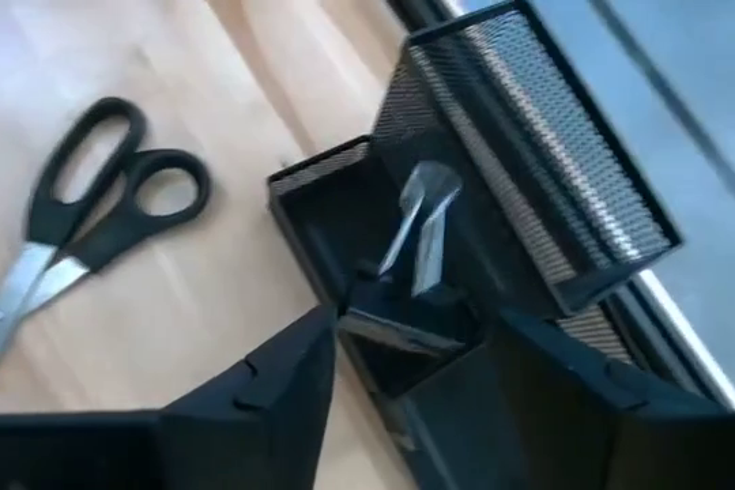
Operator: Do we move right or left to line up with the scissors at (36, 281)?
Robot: Hmm, left.
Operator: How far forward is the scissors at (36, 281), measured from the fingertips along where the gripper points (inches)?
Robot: 3.0 inches from the fingertips.
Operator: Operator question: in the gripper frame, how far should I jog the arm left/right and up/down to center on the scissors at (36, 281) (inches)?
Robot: It's 6.3 inches left and 1.0 inches down.
